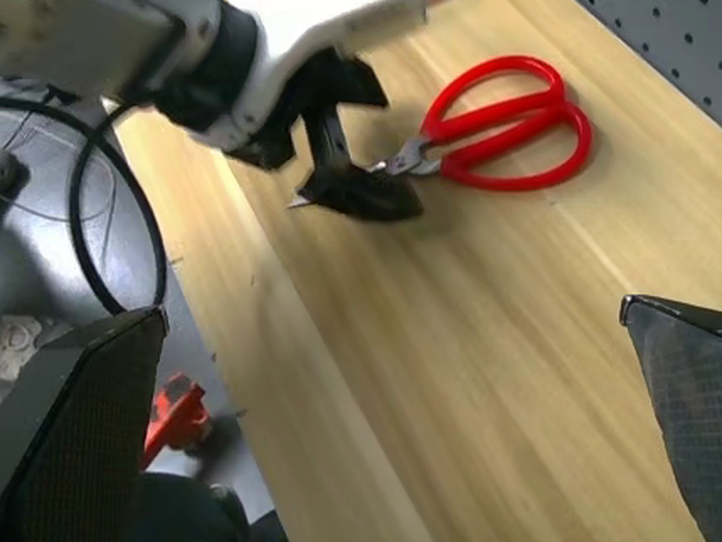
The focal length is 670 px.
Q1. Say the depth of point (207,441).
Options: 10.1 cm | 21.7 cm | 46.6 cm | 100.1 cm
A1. 100.1 cm

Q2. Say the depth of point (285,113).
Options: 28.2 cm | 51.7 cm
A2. 28.2 cm

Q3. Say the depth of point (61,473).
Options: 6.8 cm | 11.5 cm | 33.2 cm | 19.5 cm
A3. 6.8 cm

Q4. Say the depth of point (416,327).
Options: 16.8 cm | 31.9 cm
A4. 31.9 cm

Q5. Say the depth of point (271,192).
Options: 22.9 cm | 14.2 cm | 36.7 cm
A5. 36.7 cm

